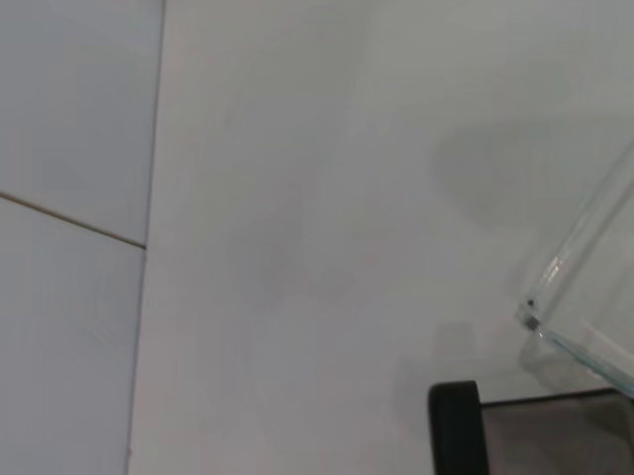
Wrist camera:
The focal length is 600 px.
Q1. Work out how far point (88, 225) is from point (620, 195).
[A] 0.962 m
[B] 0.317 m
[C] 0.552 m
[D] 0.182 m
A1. [B]

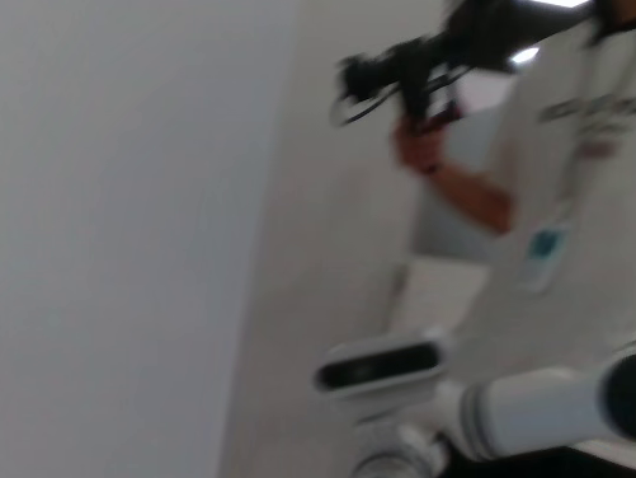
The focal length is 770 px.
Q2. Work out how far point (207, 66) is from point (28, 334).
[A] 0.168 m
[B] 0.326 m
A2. [B]

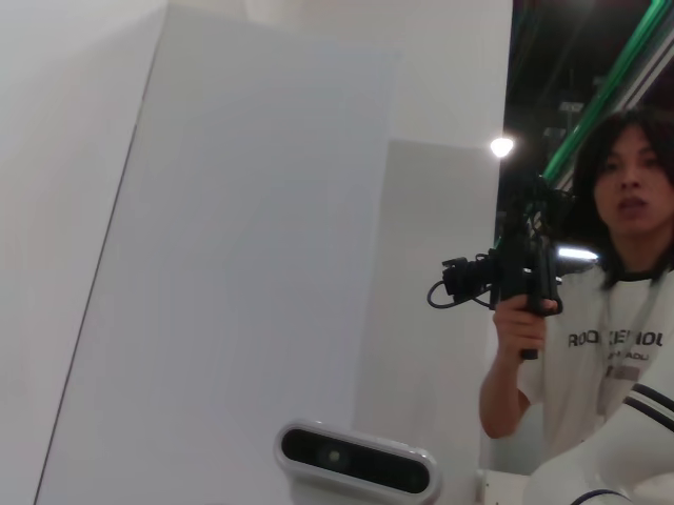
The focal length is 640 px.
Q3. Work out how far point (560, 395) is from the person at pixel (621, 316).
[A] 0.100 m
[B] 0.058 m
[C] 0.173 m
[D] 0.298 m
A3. [C]

